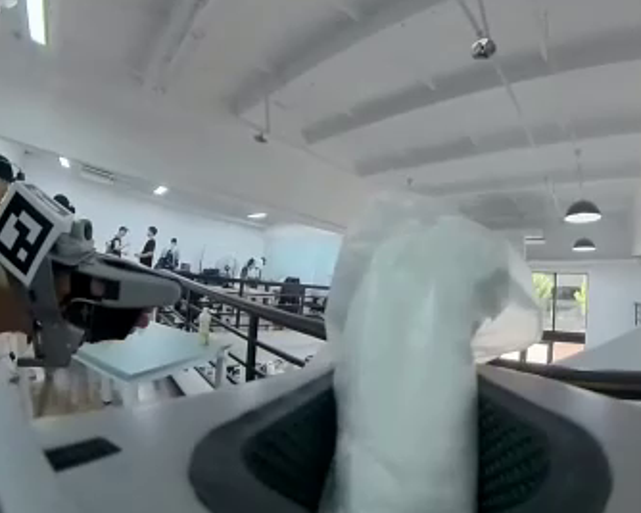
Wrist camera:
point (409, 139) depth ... 183 in.
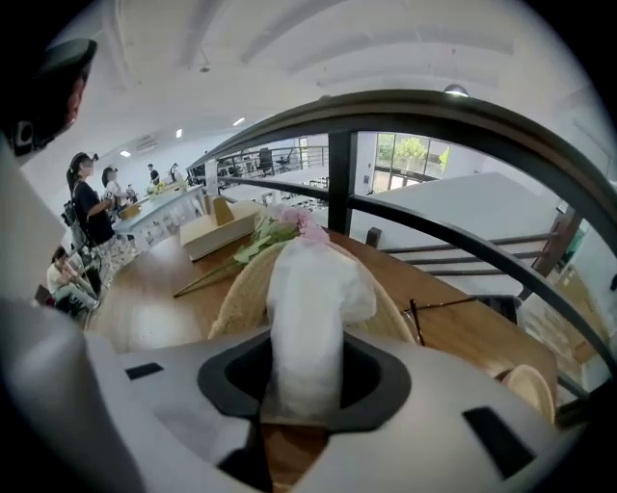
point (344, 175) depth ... 12 in.
